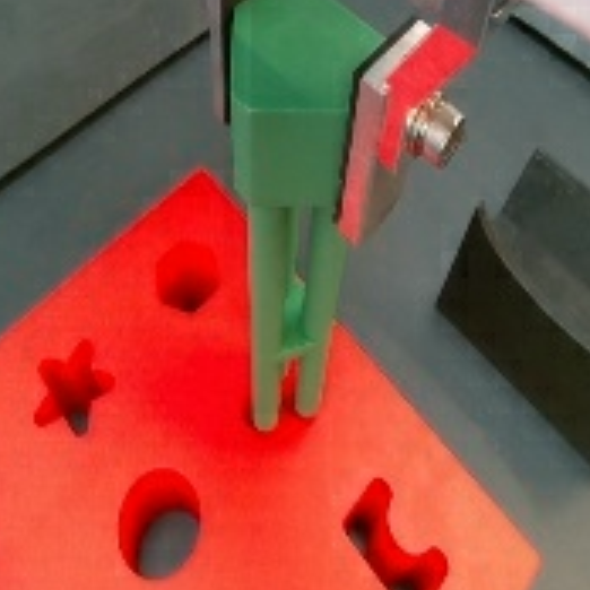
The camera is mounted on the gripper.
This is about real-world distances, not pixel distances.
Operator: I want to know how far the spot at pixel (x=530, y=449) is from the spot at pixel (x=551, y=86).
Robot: approx. 9.6 inches
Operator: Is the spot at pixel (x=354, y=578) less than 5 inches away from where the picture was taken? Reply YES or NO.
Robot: NO
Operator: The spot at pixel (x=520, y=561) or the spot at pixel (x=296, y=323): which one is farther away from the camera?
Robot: the spot at pixel (x=520, y=561)
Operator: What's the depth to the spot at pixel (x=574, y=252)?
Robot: approx. 13.8 inches
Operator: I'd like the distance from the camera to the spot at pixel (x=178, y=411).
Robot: approx. 9.7 inches
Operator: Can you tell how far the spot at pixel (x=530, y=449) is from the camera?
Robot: approx. 12.1 inches
